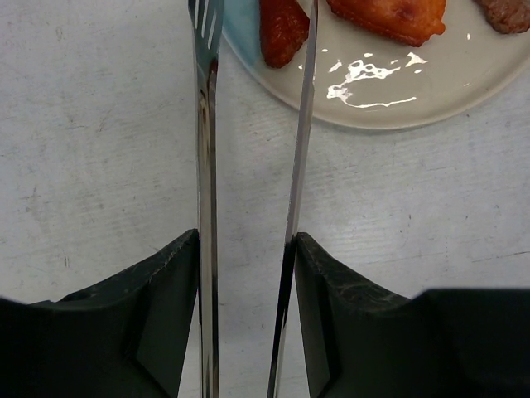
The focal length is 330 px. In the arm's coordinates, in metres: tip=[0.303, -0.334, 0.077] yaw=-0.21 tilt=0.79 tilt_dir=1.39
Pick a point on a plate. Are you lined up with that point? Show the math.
Plate: pixel (373, 112)
Where the gripper would land if it went straight down: (254, 218)
Error right in the picture ≈ 0.072 m
Error up in the picture ≈ 0.065 m
Picture right, in the arm's axes = (cos(yaw), sin(yaw)) = (cos(-0.21), sin(-0.21)) = (0.978, -0.208)
Picture up, in the arm's axes = (-sin(yaw), cos(yaw)) = (0.208, 0.978)
Move = error right * picture right + error up * picture up = 0.072 * (0.978, -0.208) + 0.065 * (0.208, 0.978) = (0.084, 0.049) m
Goal = tip + move = (0.303, -0.334) + (0.084, 0.049) = (0.387, -0.285) m
Distance to move = sqrt(0.084^2 + 0.049^2) = 0.097 m
Lined up (within 0.02 m)? 0.097 >= 0.02, so no
